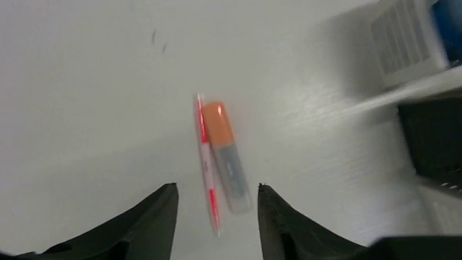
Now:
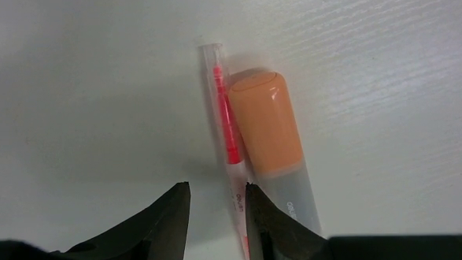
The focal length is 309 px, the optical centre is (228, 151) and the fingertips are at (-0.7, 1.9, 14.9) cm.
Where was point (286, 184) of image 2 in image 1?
[225, 153]
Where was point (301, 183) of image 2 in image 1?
[233, 153]
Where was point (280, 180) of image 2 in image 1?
[222, 150]
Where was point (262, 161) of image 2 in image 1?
[213, 139]
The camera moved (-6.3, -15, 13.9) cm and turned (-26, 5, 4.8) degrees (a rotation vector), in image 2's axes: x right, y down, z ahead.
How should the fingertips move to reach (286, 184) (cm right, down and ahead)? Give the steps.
Same point in image 1: (225, 153)
Lens distortion: small
Corrected for the turn = (225, 153) rotated by (26, -5, -4.8) degrees = (189, 4)
Disparity in y = 4 - 184 = -180 px
Pixels from centre = 4 - 151 = -147 px
Depth = (focal length * move down - pixels from centre * move ahead) / disparity = (309 * (-15) - (-147) * 13.9) / (-180) = (-4635 - (-2043.3)) / (-180) = -2591.7 / (-180) = 14.4 cm
Right of the camera = (x - centre x) * depth / focal length = (286 - 228) * 14.4 / 309 = 2.7 cm
Down from the camera = (y - centre y) * depth / focal length = (184 - 151) * 14.4 / 309 = 1.5 cm
Offset = (right, down, depth) - fingertips = (2.7, 1.5, 14.4) - (-0.7, 1.9, 14.9) = (3.4, -0.4, -0.5) cm
Between the fingers? maybe
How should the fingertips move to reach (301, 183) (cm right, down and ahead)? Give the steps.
Same point in image 1: (233, 153)
Lens distortion: small
Corrected for the turn = (233, 153) rotated by (26, -5, -4.8) degrees = (198, 3)
Disparity in y = 3 - 183 = -180 px
Pixels from centre = 3 - 151 = -148 px
Depth = (focal length * move down - pixels from centre * move ahead) / disparity = (309 * (-15) - (-148) * 13.9) / (-180) = (-4635 - (-2057.2)) / (-180) = -2577.8 / (-180) = 14.3 cm
Right of the camera = (x - centre x) * depth / focal length = (301 - 228) * 14.3 / 309 = 3.4 cm
Down from the camera = (y - centre y) * depth / focal length = (183 - 151) * 14.3 / 309 = 1.5 cm
Offset = (right, down, depth) - fingertips = (3.4, 1.5, 14.3) - (-0.7, 1.9, 14.9) = (4.1, -0.4, -0.6) cm
Between the fingers? maybe
